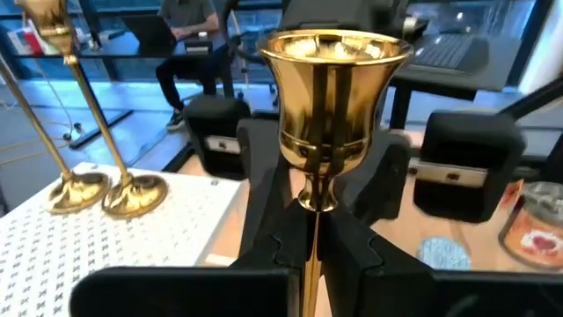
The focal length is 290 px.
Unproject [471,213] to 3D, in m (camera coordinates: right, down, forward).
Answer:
(0.106, 0.030, 0.161)

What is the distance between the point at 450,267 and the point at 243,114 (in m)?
0.331

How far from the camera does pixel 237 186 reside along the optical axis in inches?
12.74

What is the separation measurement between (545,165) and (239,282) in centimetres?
69.1

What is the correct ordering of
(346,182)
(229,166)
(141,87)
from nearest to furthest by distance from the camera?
(346,182) → (229,166) → (141,87)

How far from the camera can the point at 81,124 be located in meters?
2.813

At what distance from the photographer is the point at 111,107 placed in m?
3.090

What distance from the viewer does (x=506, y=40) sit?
1078mm

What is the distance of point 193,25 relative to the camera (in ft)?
7.478

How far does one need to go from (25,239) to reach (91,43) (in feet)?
7.578

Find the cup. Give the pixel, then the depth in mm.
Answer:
[337, 88], 70 mm

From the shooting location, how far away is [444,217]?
0.556ft

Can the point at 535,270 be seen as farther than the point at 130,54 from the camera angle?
No

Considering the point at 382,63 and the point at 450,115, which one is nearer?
the point at 382,63

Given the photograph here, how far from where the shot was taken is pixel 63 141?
2.586m

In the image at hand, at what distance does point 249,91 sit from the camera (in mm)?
3048

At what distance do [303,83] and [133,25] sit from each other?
238.3 centimetres

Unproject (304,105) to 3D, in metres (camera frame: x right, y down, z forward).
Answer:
(0.005, -0.015, 0.074)
